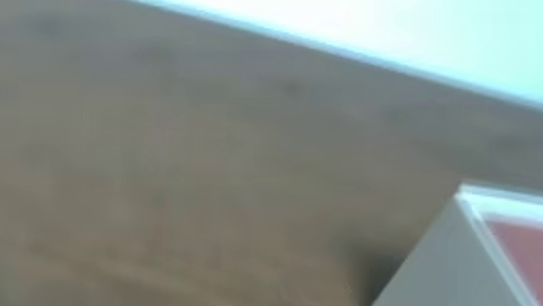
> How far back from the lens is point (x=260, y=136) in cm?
~46.8 centimeters.
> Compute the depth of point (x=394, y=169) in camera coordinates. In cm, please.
~49.9 centimeters.
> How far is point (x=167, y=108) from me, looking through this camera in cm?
~45.4 centimeters.
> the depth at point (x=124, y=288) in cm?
~30.6 centimeters.
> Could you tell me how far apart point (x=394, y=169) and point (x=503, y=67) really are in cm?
~24.2 centimeters.
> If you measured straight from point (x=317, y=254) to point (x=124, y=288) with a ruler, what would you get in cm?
~12.4 centimeters.
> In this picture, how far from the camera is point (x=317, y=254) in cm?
~38.5 centimeters.
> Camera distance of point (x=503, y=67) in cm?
~68.2 centimeters.
